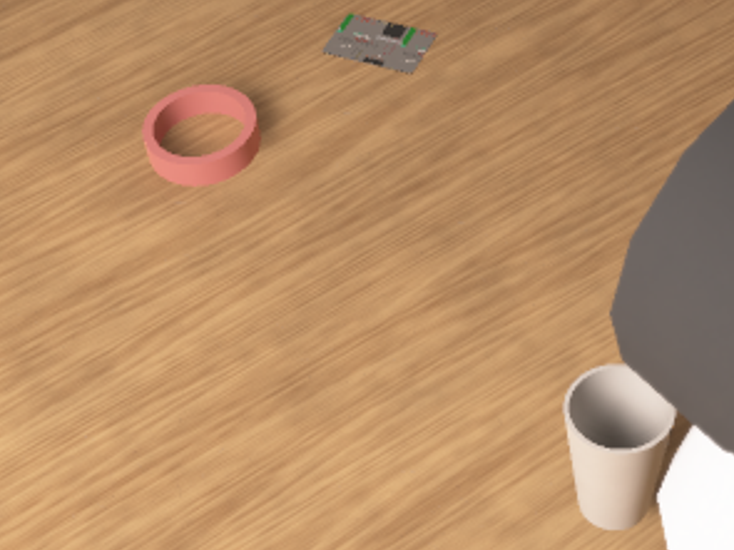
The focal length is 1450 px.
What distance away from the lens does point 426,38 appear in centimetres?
125.3

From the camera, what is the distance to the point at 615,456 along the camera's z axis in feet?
2.763

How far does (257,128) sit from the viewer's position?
1180 millimetres

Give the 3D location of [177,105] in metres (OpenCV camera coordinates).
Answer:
(-0.156, -0.139, 1.206)

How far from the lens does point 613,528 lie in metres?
0.921

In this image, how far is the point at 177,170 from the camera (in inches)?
45.52

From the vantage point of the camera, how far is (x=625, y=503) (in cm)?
89.2

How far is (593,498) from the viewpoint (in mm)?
897

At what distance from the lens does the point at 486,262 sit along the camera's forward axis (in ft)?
3.549

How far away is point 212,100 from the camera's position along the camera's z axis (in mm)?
1209
